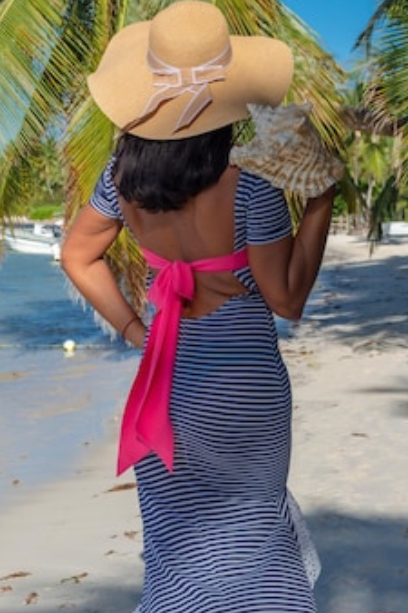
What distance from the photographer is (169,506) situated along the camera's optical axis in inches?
126

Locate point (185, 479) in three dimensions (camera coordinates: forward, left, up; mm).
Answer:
(3148, 44, -416)

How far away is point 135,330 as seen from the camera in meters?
3.36

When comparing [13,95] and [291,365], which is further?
[291,365]

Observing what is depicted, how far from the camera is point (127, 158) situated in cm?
312

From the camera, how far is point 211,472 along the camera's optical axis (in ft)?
10.2

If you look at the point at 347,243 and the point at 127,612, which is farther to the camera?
the point at 347,243

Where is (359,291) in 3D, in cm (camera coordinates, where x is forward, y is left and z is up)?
(2669, -316, 31)

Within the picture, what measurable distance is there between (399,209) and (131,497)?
62.9 metres

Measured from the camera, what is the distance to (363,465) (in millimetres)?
7901

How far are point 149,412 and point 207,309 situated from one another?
28cm

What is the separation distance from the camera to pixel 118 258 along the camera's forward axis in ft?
41.0

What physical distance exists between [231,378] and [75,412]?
10030 mm

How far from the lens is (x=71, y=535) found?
706 centimetres

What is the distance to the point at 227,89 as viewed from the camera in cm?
308

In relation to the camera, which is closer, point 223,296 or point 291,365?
point 223,296

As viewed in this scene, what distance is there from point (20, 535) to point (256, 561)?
4.36m

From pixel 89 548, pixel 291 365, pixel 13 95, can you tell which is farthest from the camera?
pixel 291 365

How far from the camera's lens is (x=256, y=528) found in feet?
10.4

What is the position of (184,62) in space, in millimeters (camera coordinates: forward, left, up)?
(3073, 47, 567)

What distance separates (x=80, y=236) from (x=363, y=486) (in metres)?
4.28

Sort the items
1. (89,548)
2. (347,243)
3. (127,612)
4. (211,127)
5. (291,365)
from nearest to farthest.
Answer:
1. (211,127)
2. (127,612)
3. (89,548)
4. (291,365)
5. (347,243)

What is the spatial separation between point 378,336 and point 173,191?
537 inches
